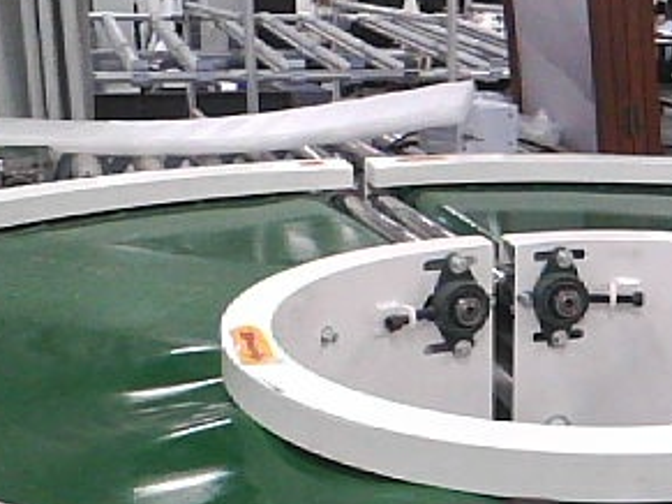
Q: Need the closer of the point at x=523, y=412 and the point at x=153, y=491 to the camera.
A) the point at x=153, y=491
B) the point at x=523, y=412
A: A) the point at x=153, y=491
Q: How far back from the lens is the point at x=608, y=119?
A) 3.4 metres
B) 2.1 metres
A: B) 2.1 metres
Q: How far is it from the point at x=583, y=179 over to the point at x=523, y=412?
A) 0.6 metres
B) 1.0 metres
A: A) 0.6 metres
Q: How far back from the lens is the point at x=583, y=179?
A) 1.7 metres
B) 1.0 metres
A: A) 1.7 metres
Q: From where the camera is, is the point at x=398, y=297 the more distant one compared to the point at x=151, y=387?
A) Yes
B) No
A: A) Yes
